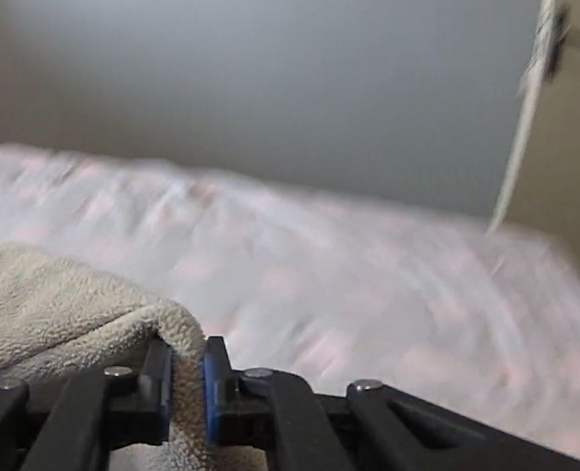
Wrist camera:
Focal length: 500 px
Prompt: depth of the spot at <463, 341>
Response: 0.78 m.

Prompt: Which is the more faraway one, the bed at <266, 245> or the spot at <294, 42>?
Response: The spot at <294, 42>.

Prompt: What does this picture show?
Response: A black gripper is pinching a fuzzy beige cloth in front of what looks like a bed with a pale, pink-patterned cover.

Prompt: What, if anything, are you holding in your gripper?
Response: A fuzzy beige cloth.

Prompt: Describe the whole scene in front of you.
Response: Your black gripper is in the foreground at the bottom, with a soft beige fabric draped between its fingers. Behind it is a blurry, light-coloured surface with faint pink patches, which looks like a bed. In the background there is a plain grey wall, with a pale vertical edge and a brownish panel at the right.

